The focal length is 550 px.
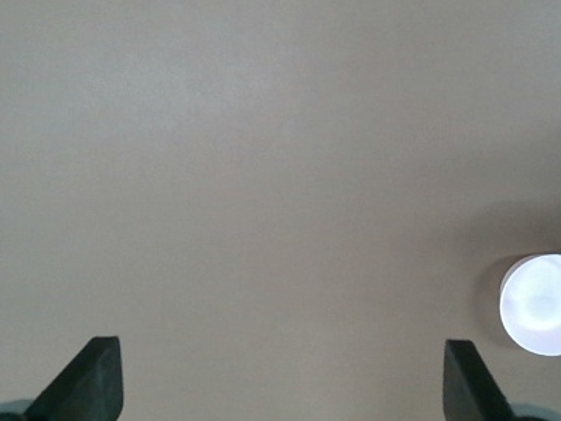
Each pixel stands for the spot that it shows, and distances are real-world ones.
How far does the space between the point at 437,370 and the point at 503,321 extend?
0.107 meters

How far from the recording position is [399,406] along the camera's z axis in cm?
69.9

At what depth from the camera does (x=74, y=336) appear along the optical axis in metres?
0.742

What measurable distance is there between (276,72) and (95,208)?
0.284 meters

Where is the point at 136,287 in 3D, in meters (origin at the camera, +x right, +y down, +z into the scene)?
(-0.182, 0.096, 0.717)

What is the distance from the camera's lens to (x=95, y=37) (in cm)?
66.3

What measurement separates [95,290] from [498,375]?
517 mm

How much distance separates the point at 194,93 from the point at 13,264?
12.89 inches

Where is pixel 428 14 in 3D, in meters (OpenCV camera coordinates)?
(0.171, -0.225, 0.604)

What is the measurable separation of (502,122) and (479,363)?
0.544m

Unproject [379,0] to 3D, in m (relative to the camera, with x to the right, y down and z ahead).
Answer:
(0.114, -0.242, 0.609)

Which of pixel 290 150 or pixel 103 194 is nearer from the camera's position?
pixel 290 150

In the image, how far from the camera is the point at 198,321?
71.4 cm

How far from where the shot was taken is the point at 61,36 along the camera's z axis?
2.194 ft

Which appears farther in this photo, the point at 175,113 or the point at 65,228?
the point at 65,228

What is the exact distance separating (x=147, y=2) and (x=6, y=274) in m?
0.395

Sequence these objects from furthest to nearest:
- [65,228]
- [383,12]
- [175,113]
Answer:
[65,228] → [175,113] → [383,12]

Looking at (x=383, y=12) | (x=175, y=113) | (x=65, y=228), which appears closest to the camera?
(x=383, y=12)

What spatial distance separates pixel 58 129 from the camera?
2.269 ft

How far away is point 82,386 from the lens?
134mm

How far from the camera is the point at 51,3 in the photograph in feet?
2.175

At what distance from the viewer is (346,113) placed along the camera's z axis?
2.097 ft
